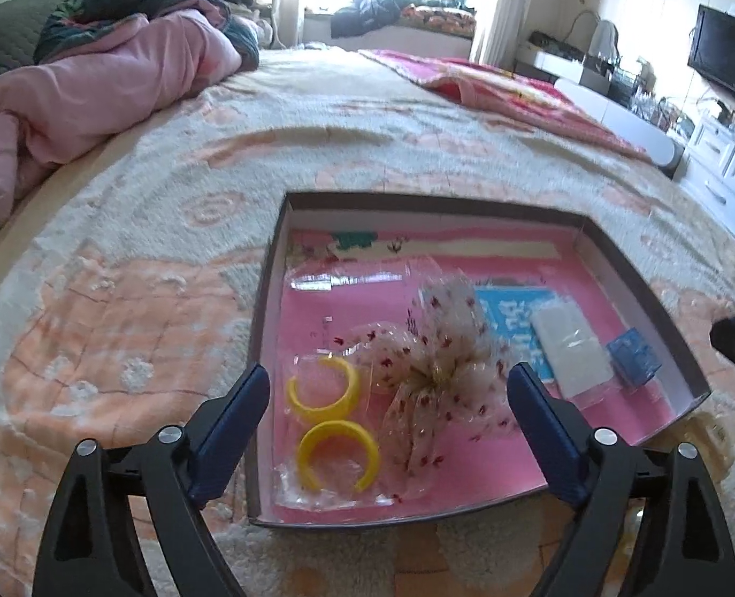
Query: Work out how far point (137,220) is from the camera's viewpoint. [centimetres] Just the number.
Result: 26.8
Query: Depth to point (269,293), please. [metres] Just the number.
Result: 0.184
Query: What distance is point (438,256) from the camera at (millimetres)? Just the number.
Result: 260
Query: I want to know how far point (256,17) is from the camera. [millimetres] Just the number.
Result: 1405
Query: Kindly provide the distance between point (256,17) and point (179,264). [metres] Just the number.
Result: 2.144
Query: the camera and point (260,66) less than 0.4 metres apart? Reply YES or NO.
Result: NO
